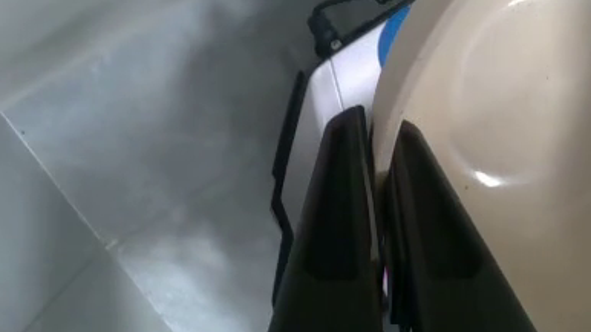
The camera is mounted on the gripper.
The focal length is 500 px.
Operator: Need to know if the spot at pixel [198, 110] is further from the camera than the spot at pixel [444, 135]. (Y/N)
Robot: Y
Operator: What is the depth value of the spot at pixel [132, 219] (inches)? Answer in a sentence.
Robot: The depth is 28.3 inches.
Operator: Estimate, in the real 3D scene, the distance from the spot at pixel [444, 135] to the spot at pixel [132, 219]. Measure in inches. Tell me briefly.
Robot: 24.1 inches
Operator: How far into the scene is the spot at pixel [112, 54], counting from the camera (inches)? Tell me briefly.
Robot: 26.6 inches from the camera.
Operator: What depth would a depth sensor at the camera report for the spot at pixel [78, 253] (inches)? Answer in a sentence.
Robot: It's roughly 25.4 inches from the lens.
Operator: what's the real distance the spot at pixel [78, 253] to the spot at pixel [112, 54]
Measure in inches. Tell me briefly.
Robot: Roughly 10.3 inches in a straight line.
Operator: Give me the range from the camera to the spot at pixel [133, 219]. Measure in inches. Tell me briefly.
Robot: 28.3 inches, roughly.
